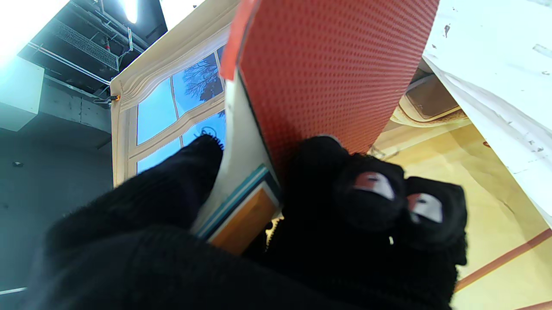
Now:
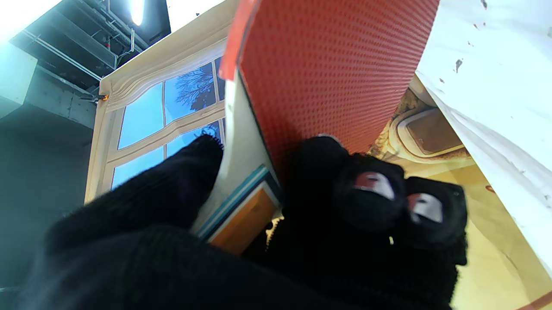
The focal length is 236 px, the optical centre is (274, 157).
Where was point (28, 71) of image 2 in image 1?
[37, 81]
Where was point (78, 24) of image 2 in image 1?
[76, 29]
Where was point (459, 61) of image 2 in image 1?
[447, 26]
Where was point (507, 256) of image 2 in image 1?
[505, 203]
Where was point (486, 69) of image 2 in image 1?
[471, 31]
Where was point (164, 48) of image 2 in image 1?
[166, 44]
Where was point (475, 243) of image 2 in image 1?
[473, 196]
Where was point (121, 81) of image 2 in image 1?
[130, 80]
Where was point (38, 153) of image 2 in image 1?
[58, 159]
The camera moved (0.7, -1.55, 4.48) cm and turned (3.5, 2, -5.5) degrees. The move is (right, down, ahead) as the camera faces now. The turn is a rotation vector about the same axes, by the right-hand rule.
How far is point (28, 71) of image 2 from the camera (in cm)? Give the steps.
In image 1: (37, 81)
Lens distortion: too large to triangulate
Depth by eye ≈ 186.1 cm
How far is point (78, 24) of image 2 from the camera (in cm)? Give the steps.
In image 1: (76, 29)
Lens distortion: small
Without the rotation = (76, 29) rotated by (-3.5, -2, 5.5) degrees = (81, 25)
Disparity in x = 81 - 78 = 3 px, too small to triangulate
Depth by eye ≈ 244.8 cm
